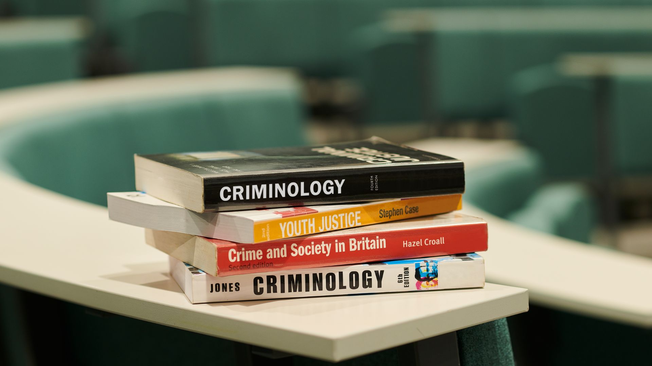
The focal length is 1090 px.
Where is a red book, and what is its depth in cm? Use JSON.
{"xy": [328, 247], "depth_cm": 88.3}
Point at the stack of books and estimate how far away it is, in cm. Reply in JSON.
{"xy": [306, 221], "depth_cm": 87.6}
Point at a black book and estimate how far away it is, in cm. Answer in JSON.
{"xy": [296, 176], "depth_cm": 88.9}
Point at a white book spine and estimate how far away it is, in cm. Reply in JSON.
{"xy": [332, 279], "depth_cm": 88.6}
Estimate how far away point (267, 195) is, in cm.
88.2
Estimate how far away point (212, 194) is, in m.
0.86
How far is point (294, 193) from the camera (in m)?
0.89
